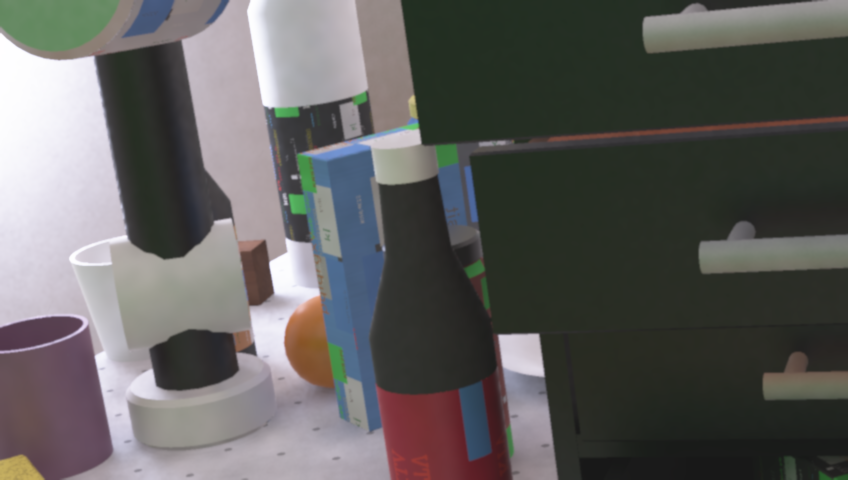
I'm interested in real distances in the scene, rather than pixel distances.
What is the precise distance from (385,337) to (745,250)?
10.64 inches

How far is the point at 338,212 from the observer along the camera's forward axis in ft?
3.517

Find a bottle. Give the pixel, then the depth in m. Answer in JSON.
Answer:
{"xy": [431, 334], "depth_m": 0.813}

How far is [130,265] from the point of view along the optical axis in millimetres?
1106

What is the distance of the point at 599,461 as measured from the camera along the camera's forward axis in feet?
2.718

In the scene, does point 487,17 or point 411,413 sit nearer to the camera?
point 487,17

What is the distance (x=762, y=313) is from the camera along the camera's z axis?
628 millimetres

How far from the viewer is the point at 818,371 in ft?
2.407

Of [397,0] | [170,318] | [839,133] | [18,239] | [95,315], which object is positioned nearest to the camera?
[839,133]

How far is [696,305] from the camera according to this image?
63.5 centimetres

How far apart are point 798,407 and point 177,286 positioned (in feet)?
1.587

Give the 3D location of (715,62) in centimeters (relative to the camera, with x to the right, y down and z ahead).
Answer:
(9.4, -5.7, 55.8)

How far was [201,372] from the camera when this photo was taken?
112.8cm

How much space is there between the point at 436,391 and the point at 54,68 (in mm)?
1122

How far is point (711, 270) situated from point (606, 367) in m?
0.177

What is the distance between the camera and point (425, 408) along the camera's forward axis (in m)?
0.821

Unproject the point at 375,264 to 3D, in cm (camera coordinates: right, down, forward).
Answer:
(-3.0, 1.5, 109.2)

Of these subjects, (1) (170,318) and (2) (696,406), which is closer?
(2) (696,406)
